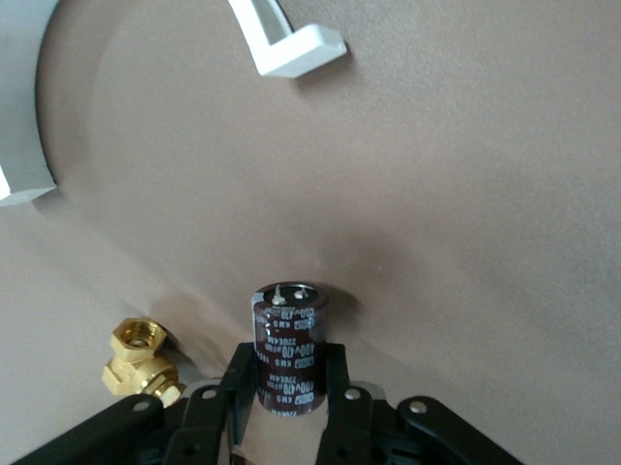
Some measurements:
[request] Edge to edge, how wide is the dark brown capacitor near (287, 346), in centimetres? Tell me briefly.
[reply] Something like 2.7 cm.
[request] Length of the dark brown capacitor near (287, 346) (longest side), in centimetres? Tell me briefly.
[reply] Maybe 5.2 cm.
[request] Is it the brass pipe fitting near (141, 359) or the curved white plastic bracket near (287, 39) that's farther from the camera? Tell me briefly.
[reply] It would be the brass pipe fitting.
